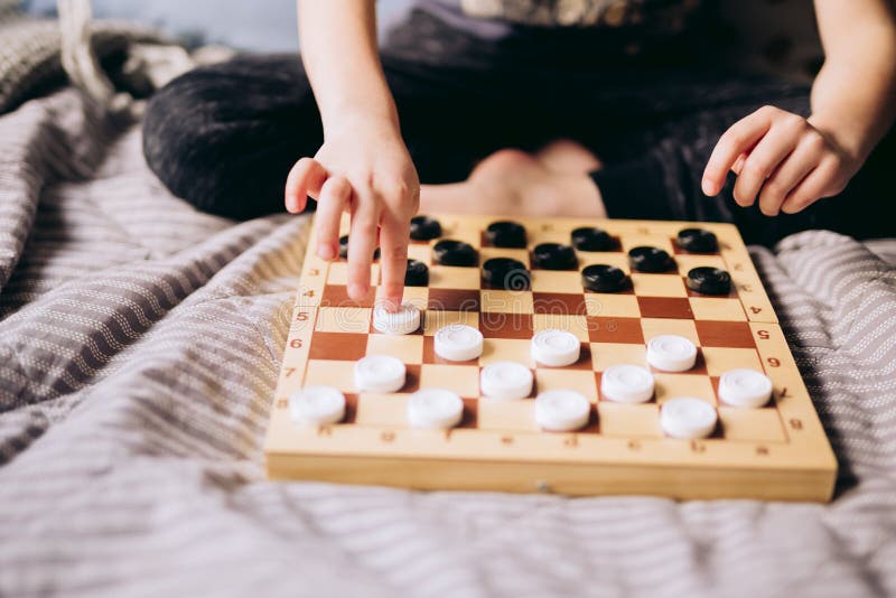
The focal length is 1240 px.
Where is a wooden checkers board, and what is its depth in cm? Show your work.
Location: (605, 340)
Endpoints: (282, 367), (802, 385)
Size in pixels = √((802 − 282)² + (385 − 367)²) = 520 px
Physical size ≈ 29.9 cm
Depth = focal length × physical size / size in pixels = 1240 × 29.9 / 520 = 71.3 cm
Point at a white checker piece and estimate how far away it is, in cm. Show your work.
Location: (745, 388)
Endpoints: (719, 385), (771, 391)
Size in pixels = √((771 − 719)² + (391 − 385)²) = 52 px
Physical size ≈ 3.0 cm
Depth = focal length × physical size / size in pixels = 1240 × 3.0 / 52 = 71.5 cm
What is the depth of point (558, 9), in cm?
106.9
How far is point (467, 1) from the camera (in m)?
1.105
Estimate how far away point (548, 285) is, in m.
0.829
